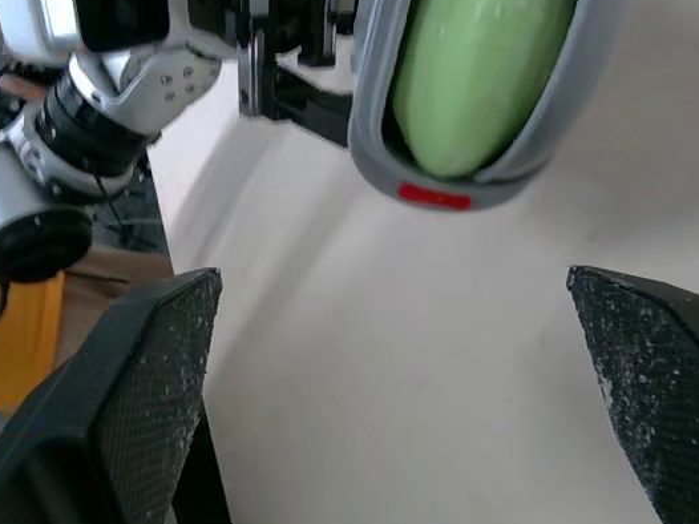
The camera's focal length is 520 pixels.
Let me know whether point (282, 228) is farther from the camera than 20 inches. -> No.
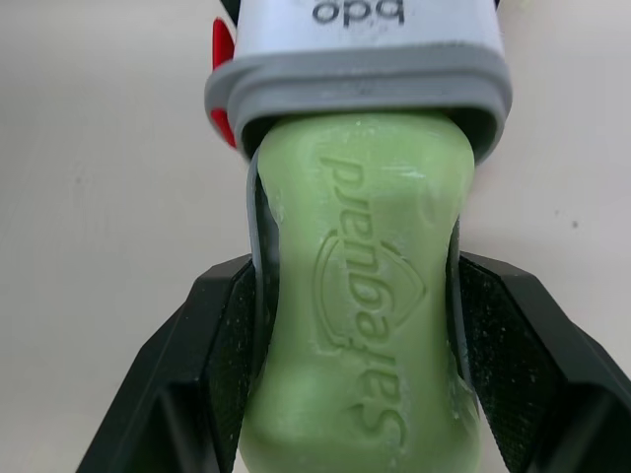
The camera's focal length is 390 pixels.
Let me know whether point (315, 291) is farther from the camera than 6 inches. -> No.
